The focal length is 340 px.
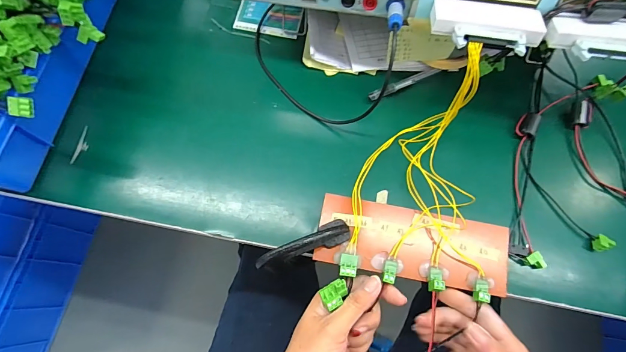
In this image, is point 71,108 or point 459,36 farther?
point 71,108

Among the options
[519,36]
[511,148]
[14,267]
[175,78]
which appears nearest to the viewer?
[519,36]

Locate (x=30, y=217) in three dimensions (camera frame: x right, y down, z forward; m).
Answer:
(-0.702, 0.107, 0.878)

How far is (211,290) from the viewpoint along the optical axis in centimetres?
104.2

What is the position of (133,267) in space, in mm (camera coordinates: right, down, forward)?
(-552, 286, 1062)

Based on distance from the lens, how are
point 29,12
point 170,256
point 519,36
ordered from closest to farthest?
point 519,36 < point 29,12 < point 170,256

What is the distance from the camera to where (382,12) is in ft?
1.117

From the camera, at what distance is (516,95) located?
16.18 inches

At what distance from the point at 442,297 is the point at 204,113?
33.9cm

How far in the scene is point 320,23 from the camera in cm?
43.1

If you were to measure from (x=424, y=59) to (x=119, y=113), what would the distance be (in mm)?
372

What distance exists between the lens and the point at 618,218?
1.148 feet

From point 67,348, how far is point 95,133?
0.952 m

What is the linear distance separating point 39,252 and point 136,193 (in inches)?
30.15

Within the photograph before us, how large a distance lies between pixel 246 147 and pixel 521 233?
0.321 metres

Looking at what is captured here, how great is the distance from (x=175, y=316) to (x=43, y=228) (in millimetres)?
425

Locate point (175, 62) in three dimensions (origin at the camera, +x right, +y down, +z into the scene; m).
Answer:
(-0.171, -0.140, 0.442)

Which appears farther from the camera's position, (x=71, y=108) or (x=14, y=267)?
(x=14, y=267)

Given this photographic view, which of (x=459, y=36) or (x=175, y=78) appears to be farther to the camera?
(x=175, y=78)

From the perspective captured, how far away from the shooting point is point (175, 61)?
0.442 m

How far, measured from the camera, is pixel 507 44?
29.0 cm

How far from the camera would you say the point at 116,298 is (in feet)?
3.467

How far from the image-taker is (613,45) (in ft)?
0.943
